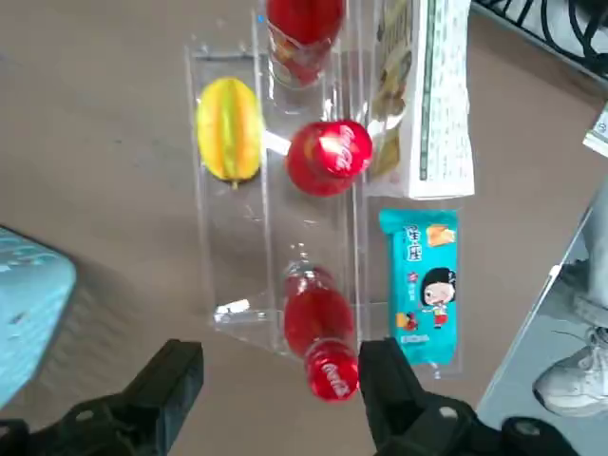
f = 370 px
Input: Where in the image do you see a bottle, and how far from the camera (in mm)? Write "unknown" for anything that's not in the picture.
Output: column 324, row 328, 226 millimeters
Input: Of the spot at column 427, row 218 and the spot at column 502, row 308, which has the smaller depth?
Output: spot at column 427, row 218
